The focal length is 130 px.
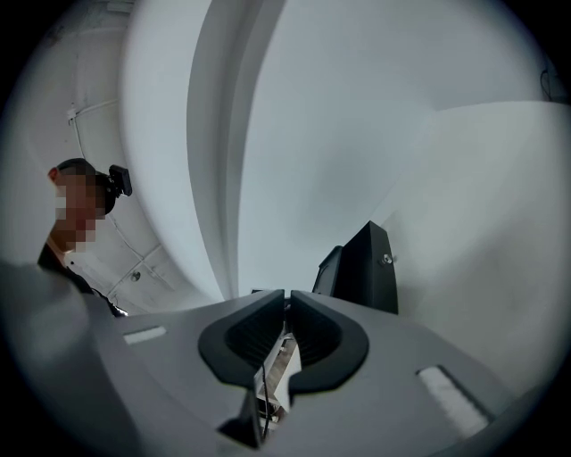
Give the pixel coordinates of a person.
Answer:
[77, 223]

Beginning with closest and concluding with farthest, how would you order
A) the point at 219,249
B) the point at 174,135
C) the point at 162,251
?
the point at 174,135 < the point at 219,249 < the point at 162,251

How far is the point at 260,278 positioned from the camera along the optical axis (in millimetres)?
1052

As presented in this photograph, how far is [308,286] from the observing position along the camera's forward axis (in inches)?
33.30

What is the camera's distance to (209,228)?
2.440 feet

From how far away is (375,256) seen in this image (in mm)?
217

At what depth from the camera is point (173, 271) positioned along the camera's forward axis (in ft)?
7.969

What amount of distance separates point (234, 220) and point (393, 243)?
74.1cm

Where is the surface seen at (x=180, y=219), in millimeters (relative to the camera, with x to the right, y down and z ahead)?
(-677, -41, 728)

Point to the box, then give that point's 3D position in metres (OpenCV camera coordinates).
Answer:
(366,267), at (0.144, 0.076, 0.218)

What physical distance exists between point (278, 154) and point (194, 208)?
1.531ft

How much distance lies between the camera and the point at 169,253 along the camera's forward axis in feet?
6.046

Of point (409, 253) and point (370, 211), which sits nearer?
point (409, 253)

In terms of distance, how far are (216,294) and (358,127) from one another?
2.277 meters

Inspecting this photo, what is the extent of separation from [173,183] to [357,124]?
0.804 metres

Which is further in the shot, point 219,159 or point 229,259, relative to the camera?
point 229,259

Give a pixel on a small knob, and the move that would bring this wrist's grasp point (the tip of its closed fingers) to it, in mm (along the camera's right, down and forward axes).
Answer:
[385, 260], offset (193, 12, 110)

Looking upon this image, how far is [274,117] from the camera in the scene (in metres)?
0.362

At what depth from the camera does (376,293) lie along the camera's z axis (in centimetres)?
16.4

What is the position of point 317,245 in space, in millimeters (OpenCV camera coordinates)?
(140, 90, 611)
